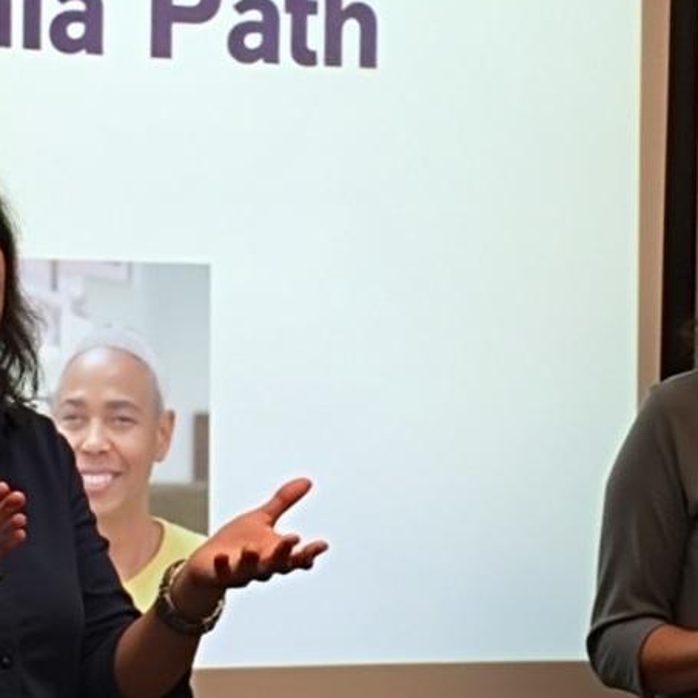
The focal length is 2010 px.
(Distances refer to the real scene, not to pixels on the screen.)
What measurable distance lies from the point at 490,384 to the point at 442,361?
0.23 feet

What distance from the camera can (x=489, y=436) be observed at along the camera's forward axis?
2579mm

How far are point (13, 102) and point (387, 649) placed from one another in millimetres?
821

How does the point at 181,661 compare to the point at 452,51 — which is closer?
the point at 181,661

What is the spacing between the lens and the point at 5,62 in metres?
2.42

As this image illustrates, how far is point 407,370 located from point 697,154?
480mm

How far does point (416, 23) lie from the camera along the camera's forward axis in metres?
2.57

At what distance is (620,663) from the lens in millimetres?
2113

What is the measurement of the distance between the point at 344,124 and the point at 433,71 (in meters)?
0.14

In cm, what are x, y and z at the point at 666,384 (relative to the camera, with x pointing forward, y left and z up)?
(221, -35, -4)

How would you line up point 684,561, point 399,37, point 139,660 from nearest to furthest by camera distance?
point 139,660 → point 684,561 → point 399,37

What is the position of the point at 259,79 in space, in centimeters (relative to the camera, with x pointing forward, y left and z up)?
(252, 11, 34)

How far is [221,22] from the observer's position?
8.21 ft

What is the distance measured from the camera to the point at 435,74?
2.57 metres

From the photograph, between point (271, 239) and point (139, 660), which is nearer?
point (139, 660)

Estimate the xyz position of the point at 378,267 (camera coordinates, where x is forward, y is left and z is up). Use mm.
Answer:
(2549, -37, 103)

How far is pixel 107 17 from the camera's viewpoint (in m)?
2.46

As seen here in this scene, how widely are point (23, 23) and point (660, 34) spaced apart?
0.82 meters

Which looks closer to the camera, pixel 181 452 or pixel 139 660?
pixel 139 660

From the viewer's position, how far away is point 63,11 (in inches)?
96.2

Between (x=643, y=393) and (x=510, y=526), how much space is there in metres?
0.25

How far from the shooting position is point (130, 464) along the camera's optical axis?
246 cm

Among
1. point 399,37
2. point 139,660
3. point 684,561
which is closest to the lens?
point 139,660
